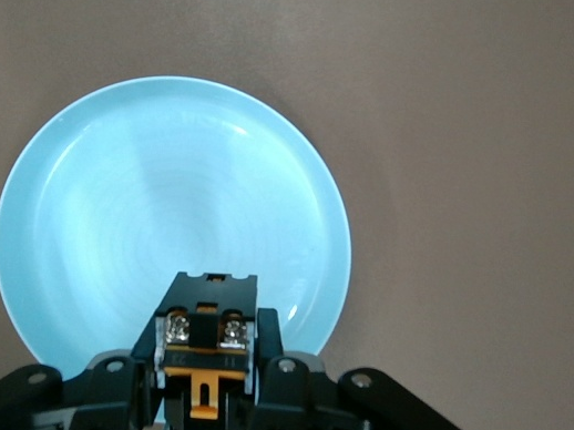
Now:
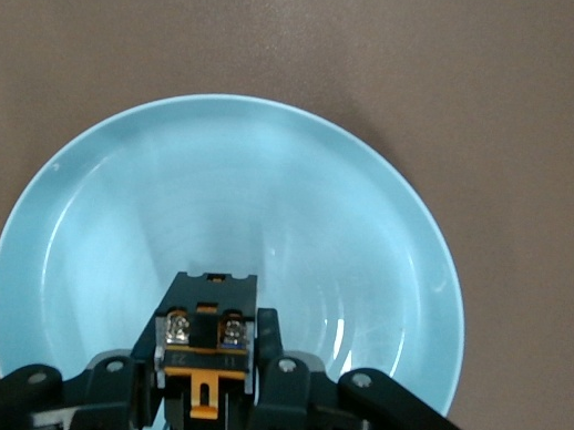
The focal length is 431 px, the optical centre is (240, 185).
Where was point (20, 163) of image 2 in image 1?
[13, 139]
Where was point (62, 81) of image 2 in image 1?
[44, 73]
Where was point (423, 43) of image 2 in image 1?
[314, 36]
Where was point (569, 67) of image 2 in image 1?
[416, 50]
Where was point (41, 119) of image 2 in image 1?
[29, 103]
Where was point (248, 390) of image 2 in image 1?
moved
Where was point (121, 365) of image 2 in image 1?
on the gripper
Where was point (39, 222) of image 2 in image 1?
[30, 181]
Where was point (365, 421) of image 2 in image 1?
on the gripper
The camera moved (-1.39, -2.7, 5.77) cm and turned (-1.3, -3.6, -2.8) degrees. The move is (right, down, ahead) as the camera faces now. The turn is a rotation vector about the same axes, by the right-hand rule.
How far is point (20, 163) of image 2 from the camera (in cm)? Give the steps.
In image 1: (13, 139)
Lens distortion: small
Without the rotation = (13, 139) rotated by (1.3, 3.6, 2.8) degrees = (49, 121)
Shift in y = 121 - 163 = -42 px
Pixels from centre = 121 - 185 = -64 px
Depth = (focal length · move down - pixels from centre · move ahead) / shift = (431 · (-2.7) - (-64) · 5.77) / (-42) = (-1163.7 - (-369.28)) / (-42) = -794.42 / (-42) = 18.9 cm
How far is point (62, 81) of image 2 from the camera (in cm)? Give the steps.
In image 1: (44, 73)
Lens distortion: small
Without the rotation = (44, 73) rotated by (1.3, 3.6, 2.8) degrees = (80, 57)
Shift in y = 57 - 81 = -24 px
Pixels from centre = 57 - 185 = -128 px
Depth = (focal length · move down - pixels from centre · move ahead) / shift = (431 · (-2.7) - (-128) · 5.77) / (-24) = (-1163.7 - (-738.56)) / (-24) = -425.14 / (-24) = 17.7 cm
